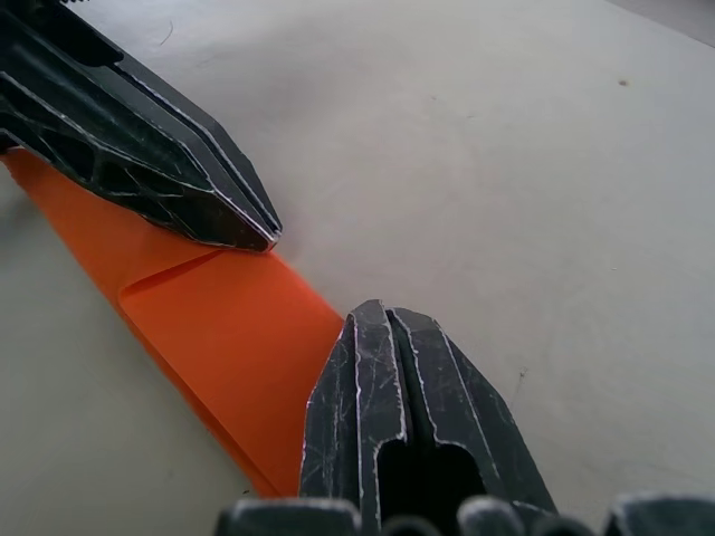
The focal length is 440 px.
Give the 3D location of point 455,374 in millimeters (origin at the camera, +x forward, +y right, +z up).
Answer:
(69, 15, -17)

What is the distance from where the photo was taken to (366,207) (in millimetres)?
136

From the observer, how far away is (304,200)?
13.5cm

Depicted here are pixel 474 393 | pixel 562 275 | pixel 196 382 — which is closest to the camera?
pixel 474 393

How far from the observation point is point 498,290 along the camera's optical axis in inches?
4.82

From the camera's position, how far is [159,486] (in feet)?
0.30

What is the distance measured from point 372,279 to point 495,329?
35mm

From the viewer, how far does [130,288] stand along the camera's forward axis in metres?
0.10

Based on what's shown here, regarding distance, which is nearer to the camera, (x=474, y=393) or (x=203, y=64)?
(x=474, y=393)

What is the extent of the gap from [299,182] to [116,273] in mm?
59

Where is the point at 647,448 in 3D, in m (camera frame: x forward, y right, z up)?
(0.101, 0.068, -0.043)

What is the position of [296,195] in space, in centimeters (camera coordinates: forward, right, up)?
(13.6, -1.9, 2.1)

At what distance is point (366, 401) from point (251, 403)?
0.04m

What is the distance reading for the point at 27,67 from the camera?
0.297 ft

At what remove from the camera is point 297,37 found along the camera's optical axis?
190 mm

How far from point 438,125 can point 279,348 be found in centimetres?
10.5

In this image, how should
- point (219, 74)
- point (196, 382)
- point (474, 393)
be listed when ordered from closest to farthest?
point (474, 393) → point (196, 382) → point (219, 74)

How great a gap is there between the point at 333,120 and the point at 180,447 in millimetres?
116

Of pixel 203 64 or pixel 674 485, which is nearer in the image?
pixel 674 485

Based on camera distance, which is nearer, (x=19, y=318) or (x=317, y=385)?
(x=317, y=385)

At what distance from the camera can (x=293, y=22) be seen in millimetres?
197

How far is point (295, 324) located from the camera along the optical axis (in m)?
0.10
